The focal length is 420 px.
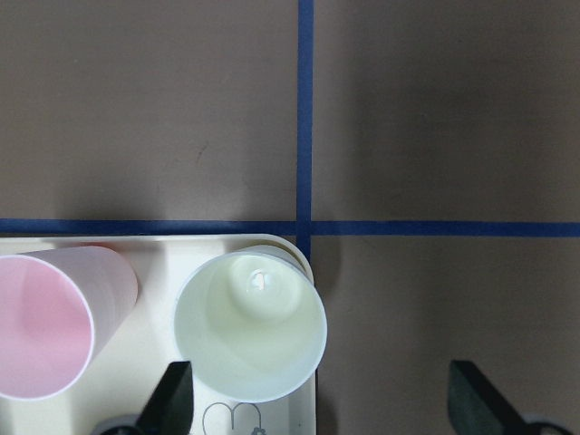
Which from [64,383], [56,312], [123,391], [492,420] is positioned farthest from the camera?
[123,391]

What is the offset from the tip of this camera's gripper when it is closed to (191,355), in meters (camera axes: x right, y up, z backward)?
(-0.065, -0.014, -0.059)

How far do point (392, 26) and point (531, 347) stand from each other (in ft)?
0.773

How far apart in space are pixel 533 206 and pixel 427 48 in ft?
0.412

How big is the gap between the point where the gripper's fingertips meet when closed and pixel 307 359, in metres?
0.064

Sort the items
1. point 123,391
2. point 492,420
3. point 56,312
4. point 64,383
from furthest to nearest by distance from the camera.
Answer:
point 123,391
point 56,312
point 64,383
point 492,420

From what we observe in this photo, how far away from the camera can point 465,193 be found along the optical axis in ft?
0.919

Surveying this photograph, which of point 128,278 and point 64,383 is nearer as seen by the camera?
point 64,383

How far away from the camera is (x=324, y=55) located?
0.274 m

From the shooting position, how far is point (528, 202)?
0.917 ft

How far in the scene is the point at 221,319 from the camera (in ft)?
0.885

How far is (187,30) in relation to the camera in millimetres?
274

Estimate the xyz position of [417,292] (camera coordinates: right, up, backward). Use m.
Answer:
(0.085, -0.050, -0.287)

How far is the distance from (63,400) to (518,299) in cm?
32.7

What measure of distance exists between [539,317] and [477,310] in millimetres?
43

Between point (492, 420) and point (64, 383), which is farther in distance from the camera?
point (64, 383)

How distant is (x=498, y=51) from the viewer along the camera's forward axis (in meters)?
0.271

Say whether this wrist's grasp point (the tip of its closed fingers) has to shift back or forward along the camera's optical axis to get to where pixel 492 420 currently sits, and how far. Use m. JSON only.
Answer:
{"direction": "back", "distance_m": 0.046}

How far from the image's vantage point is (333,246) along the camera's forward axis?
286 millimetres

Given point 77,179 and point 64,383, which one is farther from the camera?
point 77,179

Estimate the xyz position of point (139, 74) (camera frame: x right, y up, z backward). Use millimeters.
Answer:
(-101, 96, -278)

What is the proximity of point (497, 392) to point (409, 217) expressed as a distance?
17.0 centimetres

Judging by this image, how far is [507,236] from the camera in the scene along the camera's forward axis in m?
0.282

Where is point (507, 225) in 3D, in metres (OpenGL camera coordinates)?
(0.144, -0.004, -0.281)

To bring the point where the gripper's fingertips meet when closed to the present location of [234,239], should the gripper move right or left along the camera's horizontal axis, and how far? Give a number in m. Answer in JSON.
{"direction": "left", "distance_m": 0.052}

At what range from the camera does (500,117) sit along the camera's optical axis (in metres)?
0.275

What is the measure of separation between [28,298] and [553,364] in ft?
1.135
